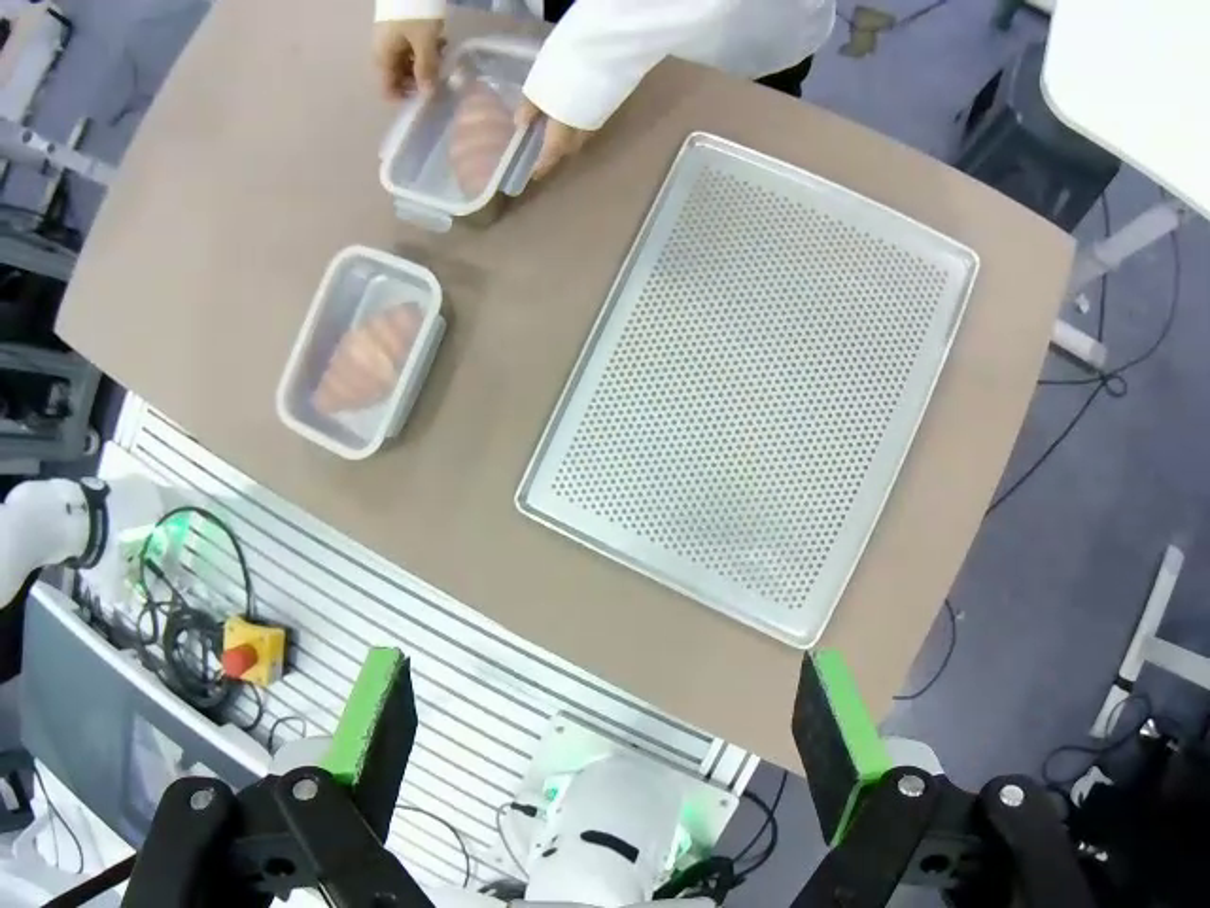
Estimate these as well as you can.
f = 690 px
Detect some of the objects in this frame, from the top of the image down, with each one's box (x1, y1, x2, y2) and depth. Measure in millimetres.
- black chair: [953, 44, 1119, 231]; 1031 mm
- croissant: [448, 81, 516, 199]; 656 mm
- perforated metal tray: [516, 134, 977, 647]; 609 mm
- croissant: [312, 303, 424, 416]; 633 mm

